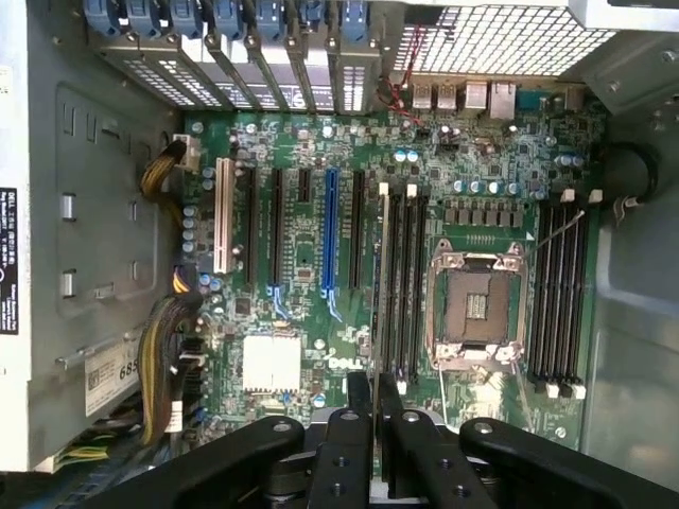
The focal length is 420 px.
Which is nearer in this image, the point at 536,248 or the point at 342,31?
the point at 342,31

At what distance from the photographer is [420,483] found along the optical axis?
0.265ft

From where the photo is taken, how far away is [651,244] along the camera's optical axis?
267 millimetres

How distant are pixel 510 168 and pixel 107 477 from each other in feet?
1.166

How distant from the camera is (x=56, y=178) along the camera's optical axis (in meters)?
0.193

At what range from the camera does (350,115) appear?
1.038 ft

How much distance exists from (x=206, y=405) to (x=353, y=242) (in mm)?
176

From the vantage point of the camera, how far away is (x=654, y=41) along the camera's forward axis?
0.662 feet

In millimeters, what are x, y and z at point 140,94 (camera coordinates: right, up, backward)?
(-127, 106, -265)

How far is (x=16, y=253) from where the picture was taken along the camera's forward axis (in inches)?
7.04

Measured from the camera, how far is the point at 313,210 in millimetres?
322

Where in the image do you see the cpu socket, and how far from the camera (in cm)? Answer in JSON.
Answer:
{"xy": [474, 308], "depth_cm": 32.2}

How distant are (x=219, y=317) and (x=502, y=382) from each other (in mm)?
228

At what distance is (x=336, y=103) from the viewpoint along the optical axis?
28.7 cm

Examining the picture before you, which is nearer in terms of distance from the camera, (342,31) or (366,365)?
(342,31)

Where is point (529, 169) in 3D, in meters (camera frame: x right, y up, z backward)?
(0.145, 0.069, -0.316)

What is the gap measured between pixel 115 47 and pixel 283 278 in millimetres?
183

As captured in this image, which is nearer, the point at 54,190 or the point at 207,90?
the point at 54,190
